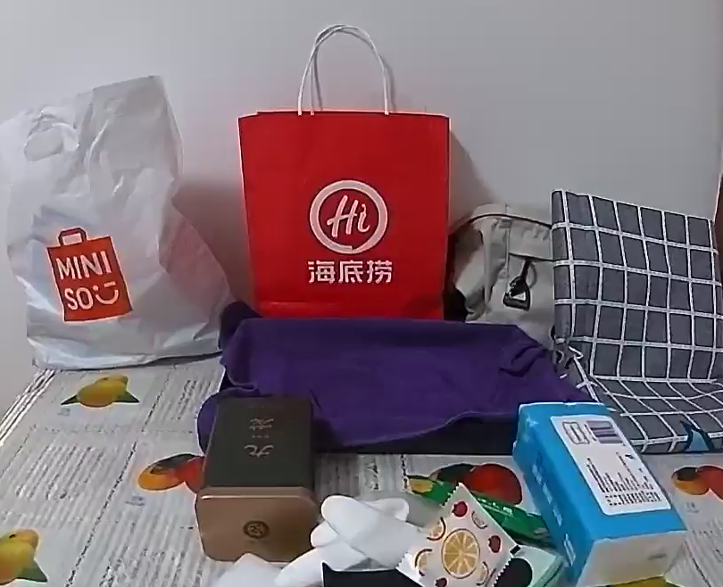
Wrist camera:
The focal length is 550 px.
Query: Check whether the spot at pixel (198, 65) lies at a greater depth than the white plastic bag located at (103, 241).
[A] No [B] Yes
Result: B
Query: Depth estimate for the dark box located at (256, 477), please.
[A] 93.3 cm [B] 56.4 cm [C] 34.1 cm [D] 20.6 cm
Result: C
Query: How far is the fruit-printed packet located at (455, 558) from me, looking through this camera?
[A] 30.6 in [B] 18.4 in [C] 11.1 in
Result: C
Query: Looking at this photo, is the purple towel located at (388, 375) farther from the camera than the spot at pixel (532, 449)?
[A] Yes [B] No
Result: A
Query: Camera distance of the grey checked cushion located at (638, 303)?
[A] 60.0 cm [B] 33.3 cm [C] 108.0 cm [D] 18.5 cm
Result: A
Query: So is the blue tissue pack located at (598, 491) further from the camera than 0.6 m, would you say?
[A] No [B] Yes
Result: A
